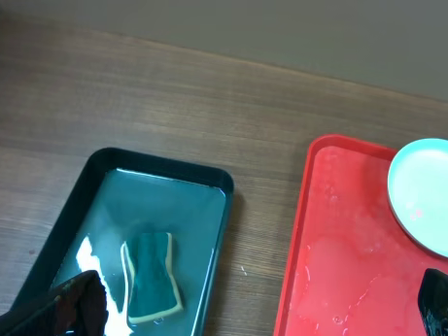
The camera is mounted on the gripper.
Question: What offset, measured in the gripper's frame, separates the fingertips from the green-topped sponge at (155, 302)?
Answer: 111 mm left, 191 mm down and 165 mm forward

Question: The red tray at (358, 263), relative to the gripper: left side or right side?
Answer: right

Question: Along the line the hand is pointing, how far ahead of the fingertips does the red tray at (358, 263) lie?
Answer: about 244 mm

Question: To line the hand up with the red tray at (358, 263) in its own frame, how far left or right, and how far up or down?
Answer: 123 mm right and 208 mm down

